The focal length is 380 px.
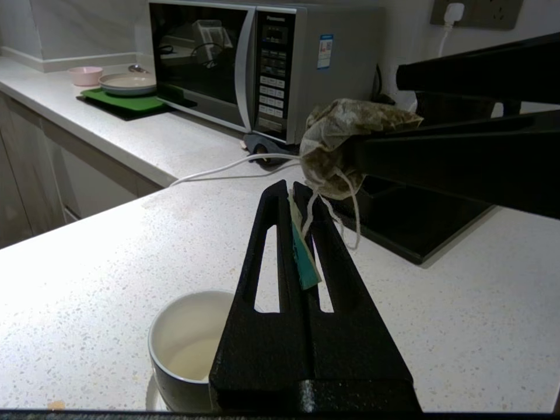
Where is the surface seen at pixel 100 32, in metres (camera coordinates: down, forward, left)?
(-0.721, 1.504, 0.731)

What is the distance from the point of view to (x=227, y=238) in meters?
0.561

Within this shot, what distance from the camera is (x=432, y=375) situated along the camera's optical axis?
38.3cm

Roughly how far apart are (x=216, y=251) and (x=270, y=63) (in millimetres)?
421

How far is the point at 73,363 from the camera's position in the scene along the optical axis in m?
0.359

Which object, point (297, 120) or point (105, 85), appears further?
point (105, 85)

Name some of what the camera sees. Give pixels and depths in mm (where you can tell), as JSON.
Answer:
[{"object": "microwave", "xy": [245, 64], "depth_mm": 771}, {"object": "tea bag", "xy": [326, 149]}, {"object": "cup", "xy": [186, 344], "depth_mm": 324}, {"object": "teal tag", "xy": [304, 257]}, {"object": "white cable", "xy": [221, 169]}, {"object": "black hob plate", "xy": [408, 221], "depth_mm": 621}]

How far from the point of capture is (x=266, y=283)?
0.475 meters

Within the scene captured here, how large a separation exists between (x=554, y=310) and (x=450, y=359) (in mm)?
172

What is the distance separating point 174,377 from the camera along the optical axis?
250mm

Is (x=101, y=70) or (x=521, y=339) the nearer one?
(x=521, y=339)

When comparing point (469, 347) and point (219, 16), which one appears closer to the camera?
point (469, 347)

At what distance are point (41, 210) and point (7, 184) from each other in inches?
6.56

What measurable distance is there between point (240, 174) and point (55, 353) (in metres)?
0.454

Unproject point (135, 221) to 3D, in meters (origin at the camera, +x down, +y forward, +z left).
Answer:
(0.019, 0.579, 0.226)

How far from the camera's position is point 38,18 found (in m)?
1.332

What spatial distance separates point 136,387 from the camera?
1.133ft

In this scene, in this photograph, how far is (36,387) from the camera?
0.336 meters
